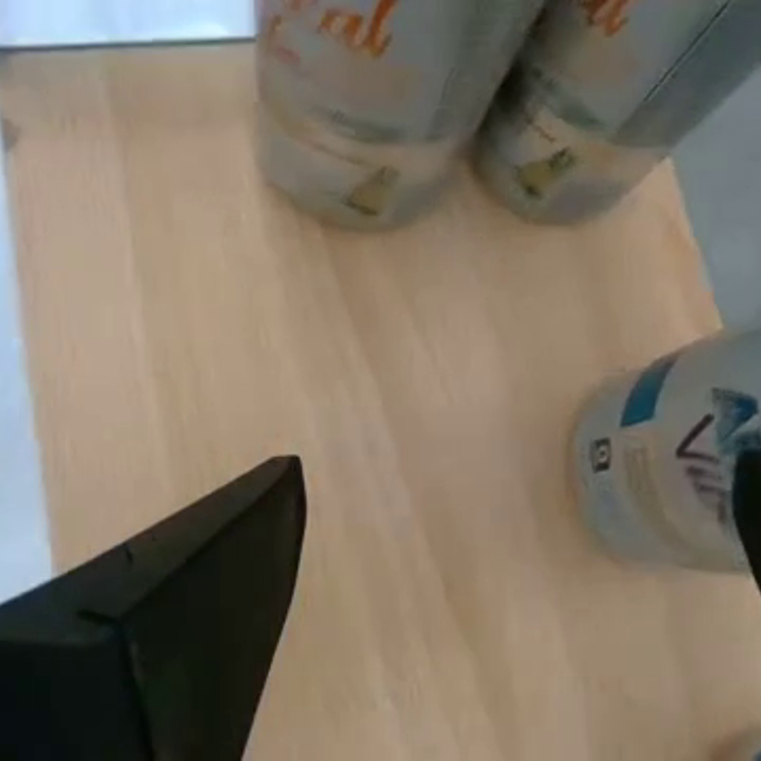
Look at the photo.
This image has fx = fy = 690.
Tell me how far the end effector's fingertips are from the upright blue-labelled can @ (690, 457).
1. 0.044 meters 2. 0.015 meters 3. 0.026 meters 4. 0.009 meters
1
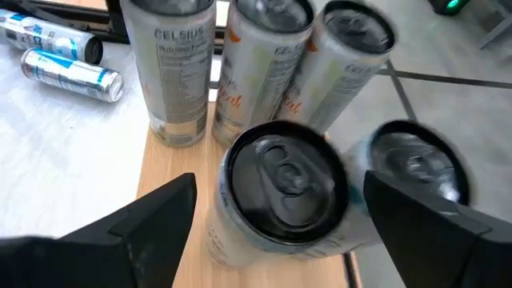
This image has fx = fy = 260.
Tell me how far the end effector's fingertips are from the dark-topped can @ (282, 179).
0.005 meters
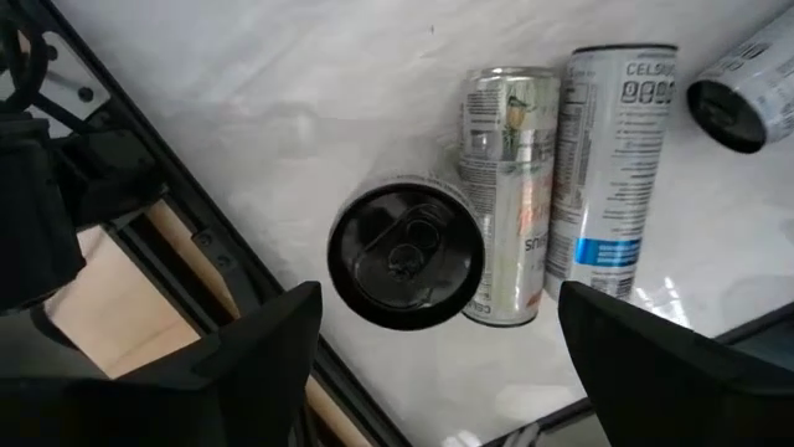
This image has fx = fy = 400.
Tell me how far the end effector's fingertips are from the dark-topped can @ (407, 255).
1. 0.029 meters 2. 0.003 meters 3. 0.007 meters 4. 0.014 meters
1
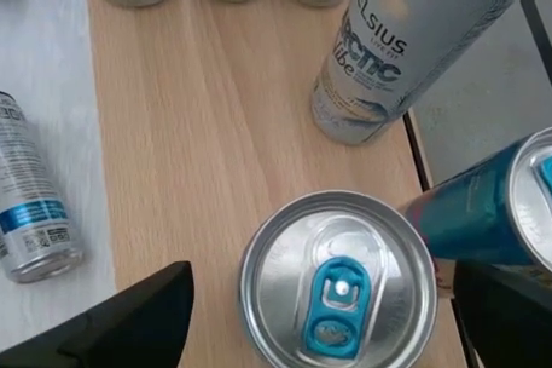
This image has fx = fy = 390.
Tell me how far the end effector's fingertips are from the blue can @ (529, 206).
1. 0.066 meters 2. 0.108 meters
1
